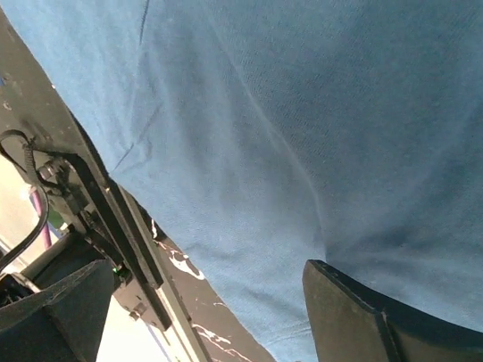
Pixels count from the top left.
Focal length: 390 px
Input: How far forward is the garment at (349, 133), measured from the fingertips along where the gripper points? Reply in plain English.
Output: It's 9 mm.
Input: Work out how far left or right the garment is from the claw. Reply in plain English.
Output: Looks like 48 mm right.
